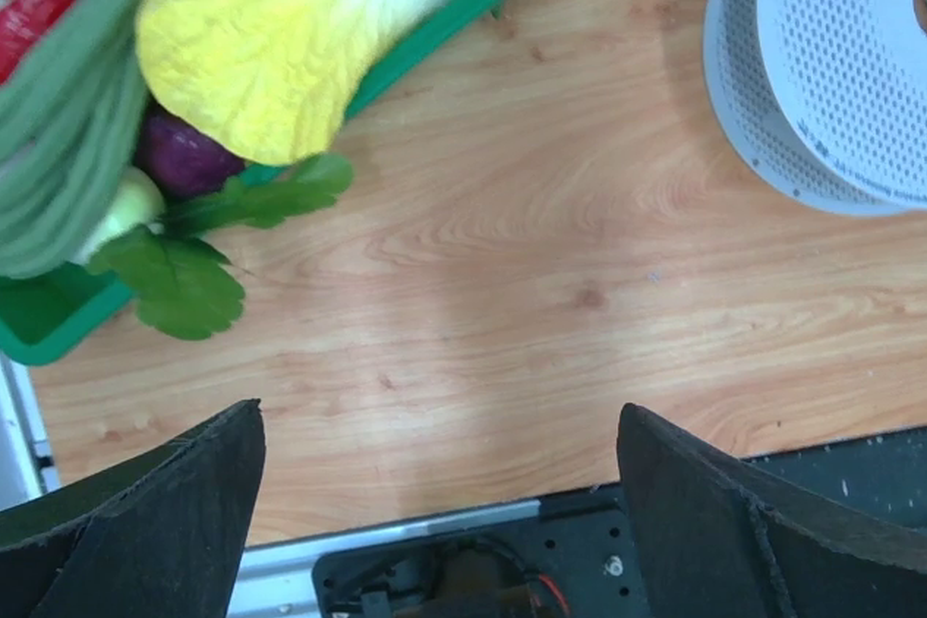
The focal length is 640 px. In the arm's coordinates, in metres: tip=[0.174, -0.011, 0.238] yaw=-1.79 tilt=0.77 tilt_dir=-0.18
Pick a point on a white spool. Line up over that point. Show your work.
White spool: at (883, 120)
Going straight down, the gripper lands at: (453, 322)
Offset right in the image ≈ 0.202 m
Offset up in the image ≈ 0.105 m
Image right, in the arm's axes = (cos(yaw), sin(yaw)) = (cos(-1.79), sin(-1.79)) = (-0.217, -0.976)
Image up, in the arm's axes = (-sin(yaw), cos(yaw)) = (0.976, -0.217)
Move = offset right × image right + offset up × image up = 0.202 × (-0.217, -0.976) + 0.105 × (0.976, -0.217) = (0.059, -0.220) m
Goal = tip + move = (0.174, -0.011) + (0.059, -0.220) = (0.233, -0.231) m
Length of the move = √(0.059² + (-0.220)²) = 0.228 m
Already lined up (within 0.02 m)? 0.228 ≥ 0.02, so no
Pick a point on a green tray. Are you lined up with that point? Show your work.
Green tray: at (38, 315)
Going straight down, the gripper lands at: (453, 322)
Offset right in the image ≈ -0.218 m
Offset up in the image ≈ 0.006 m
Image right, in the arm's axes = (cos(yaw), sin(yaw)) = (cos(-1.79), sin(-1.79)) = (-0.217, -0.976)
Image up, in the arm's axes = (-sin(yaw), cos(yaw)) = (0.976, -0.217)
Move = offset right × image right + offset up × image up = -0.218 × (-0.217, -0.976) + 0.006 × (0.976, -0.217) = (0.053, 0.211) m
Goal = tip + move = (0.174, -0.011) + (0.053, 0.211) = (0.227, 0.200) m
Length of the move = √(0.053² + 0.211²) = 0.218 m
Lined up (within 0.02 m)? 0.218 ≥ 0.02, so no
